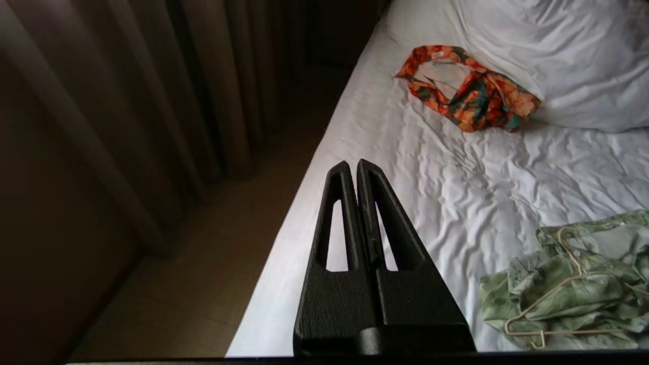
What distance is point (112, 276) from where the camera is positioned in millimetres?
1140

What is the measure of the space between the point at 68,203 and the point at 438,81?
46.48 inches

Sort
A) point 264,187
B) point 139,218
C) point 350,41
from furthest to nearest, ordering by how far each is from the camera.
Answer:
point 350,41 > point 264,187 > point 139,218

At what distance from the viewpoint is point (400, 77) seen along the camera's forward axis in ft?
3.820

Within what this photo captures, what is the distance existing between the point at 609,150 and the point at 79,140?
1466 mm

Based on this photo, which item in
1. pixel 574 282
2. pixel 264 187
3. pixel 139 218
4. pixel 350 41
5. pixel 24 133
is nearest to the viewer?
pixel 574 282

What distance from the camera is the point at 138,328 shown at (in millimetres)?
1128

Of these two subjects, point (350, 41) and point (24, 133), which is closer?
point (24, 133)

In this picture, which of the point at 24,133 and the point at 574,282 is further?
the point at 24,133

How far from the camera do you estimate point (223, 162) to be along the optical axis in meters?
1.491

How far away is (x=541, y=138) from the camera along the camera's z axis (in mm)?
991

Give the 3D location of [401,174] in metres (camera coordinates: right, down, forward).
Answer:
(0.209, -0.032, 0.877)

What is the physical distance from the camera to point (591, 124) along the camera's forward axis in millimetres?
989

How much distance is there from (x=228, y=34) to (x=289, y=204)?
0.769 metres

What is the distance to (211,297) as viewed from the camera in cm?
120.8

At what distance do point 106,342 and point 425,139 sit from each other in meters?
1.248

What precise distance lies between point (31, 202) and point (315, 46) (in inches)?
68.78

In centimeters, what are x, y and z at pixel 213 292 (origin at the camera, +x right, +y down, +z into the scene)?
(-41.7, 40.0, 122.0)

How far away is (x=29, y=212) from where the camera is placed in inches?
31.26

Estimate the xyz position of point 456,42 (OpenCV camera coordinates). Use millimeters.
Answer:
(456, -497, 1115)

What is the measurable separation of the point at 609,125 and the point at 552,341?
754 millimetres

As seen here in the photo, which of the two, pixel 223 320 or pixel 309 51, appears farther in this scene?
pixel 309 51

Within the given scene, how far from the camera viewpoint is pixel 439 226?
773 mm
